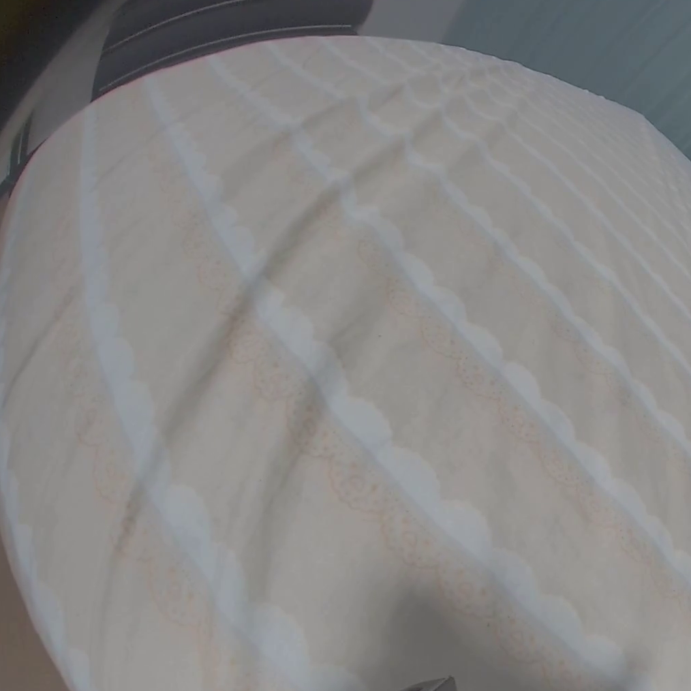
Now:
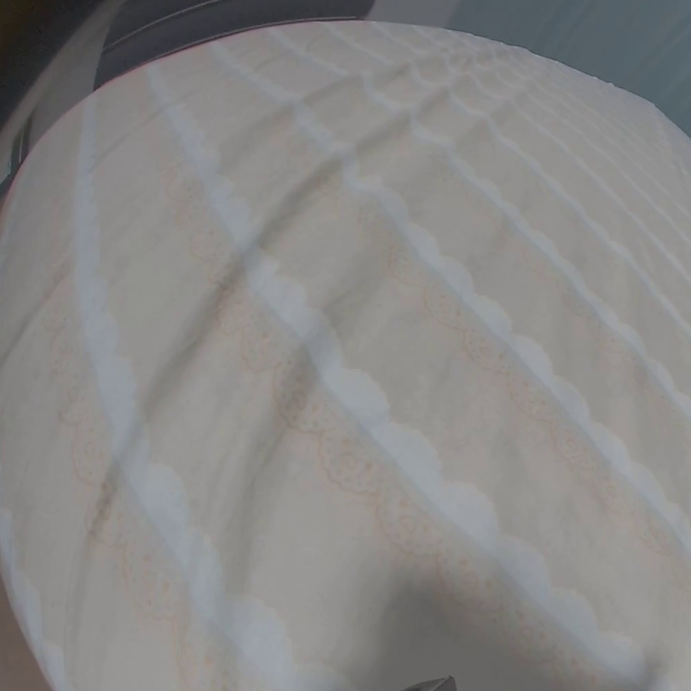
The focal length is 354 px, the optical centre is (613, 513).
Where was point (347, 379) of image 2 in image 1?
[353, 407]
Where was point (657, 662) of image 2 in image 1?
[638, 663]
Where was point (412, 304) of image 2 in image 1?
[410, 335]
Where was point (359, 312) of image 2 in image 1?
[361, 343]
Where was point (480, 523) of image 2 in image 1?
[475, 537]
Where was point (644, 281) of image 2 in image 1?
[629, 302]
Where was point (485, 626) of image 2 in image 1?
[480, 630]
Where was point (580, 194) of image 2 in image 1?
[569, 217]
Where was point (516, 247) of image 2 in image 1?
[506, 275]
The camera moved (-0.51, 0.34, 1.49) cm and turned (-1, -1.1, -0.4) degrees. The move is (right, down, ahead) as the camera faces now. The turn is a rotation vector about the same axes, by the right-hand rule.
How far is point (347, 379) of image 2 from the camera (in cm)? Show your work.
Same point in image 1: (353, 407)
Lens distortion: too large to triangulate
Depth by eye ≈ 10.4 cm
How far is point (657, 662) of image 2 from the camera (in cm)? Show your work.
Same point in image 1: (638, 663)
Lens distortion: too large to triangulate
Depth by eye ≈ 15.4 cm
